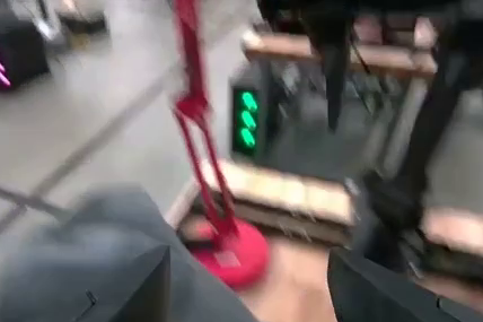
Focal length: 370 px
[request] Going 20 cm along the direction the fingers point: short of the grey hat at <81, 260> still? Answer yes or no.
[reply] No
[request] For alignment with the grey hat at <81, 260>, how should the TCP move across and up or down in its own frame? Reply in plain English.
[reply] It's 10.5 cm left and 6.5 cm down in the gripper's frame.
